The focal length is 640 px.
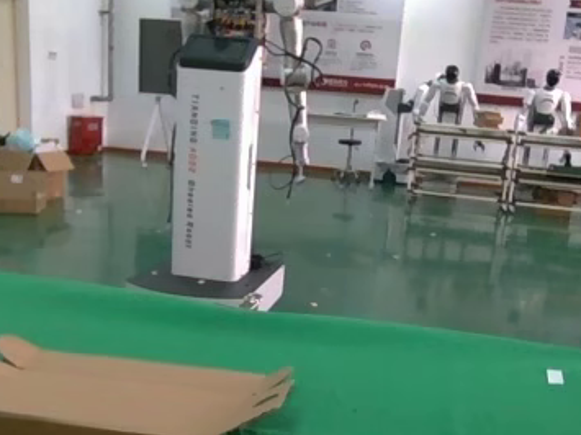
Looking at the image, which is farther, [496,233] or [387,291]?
[496,233]

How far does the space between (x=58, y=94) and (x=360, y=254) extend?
163.97 inches

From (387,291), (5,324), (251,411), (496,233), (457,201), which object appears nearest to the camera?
(251,411)

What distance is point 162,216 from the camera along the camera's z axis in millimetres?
4997

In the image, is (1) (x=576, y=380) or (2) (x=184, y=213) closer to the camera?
(1) (x=576, y=380)

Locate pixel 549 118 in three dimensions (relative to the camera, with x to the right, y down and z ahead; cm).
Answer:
(234.6, -89.4, 580.2)

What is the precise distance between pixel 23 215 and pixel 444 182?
3772 millimetres

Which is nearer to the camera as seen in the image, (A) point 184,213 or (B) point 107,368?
(B) point 107,368

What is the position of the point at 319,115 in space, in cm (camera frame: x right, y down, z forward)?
(31.2, -104.8, 678.5)

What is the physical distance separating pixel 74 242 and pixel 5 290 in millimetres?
3463

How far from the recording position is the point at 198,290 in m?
2.50

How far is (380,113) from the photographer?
6.65 m

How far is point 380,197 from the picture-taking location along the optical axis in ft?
19.98

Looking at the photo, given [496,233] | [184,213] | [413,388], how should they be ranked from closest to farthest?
[413,388], [184,213], [496,233]

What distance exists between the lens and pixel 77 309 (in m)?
0.81

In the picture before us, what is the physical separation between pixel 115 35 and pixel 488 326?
5693 millimetres

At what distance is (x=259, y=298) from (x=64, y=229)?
2342 millimetres

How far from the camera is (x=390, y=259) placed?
418.6 cm

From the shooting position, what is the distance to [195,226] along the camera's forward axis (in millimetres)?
2612

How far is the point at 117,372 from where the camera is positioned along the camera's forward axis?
2.082 ft

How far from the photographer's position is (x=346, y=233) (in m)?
4.74

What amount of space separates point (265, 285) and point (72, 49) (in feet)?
16.93

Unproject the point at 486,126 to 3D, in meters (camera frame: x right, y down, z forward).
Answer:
(1.892, -0.868, 6.192)
